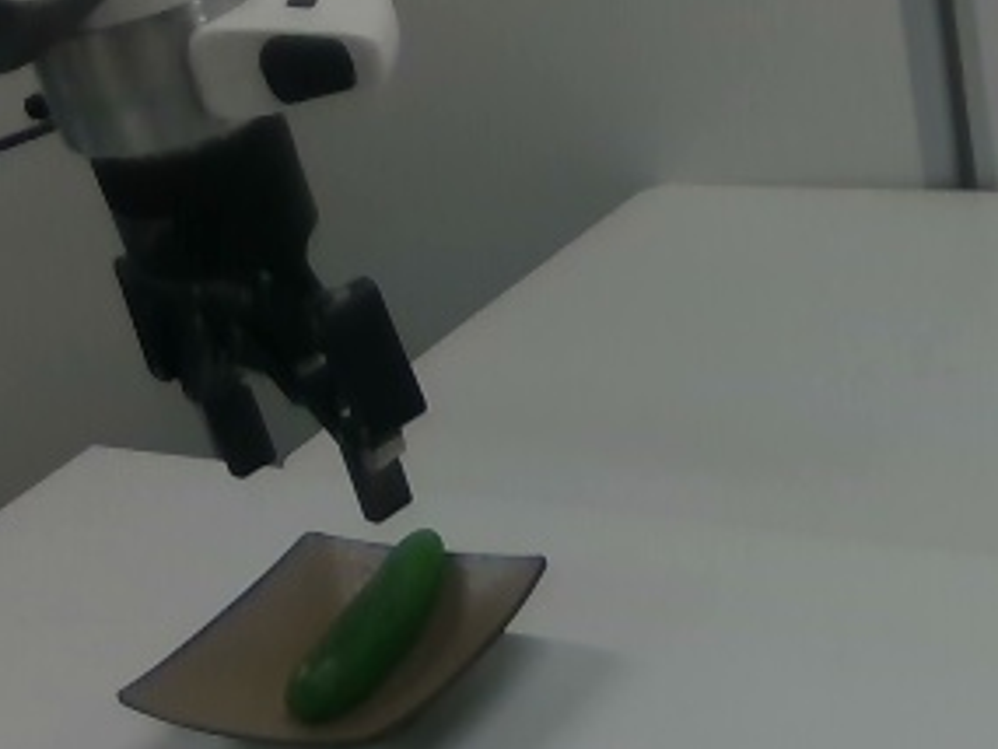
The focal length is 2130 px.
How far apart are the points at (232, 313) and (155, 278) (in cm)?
3.8
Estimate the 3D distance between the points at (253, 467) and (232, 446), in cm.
1.5
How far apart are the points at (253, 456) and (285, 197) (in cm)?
15.2
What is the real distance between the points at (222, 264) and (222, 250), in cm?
0.6
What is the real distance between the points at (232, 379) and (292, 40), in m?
0.189
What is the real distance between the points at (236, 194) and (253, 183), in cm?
0.8
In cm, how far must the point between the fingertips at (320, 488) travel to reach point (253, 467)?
4.4
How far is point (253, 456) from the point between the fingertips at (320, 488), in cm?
4.4
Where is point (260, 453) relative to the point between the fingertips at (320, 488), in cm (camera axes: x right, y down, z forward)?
-3.2, -1.7, 2.6
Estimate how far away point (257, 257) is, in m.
0.811
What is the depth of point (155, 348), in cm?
90.3
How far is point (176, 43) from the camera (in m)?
0.756
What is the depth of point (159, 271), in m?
0.813
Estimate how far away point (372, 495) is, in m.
0.865
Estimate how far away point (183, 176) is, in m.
0.787
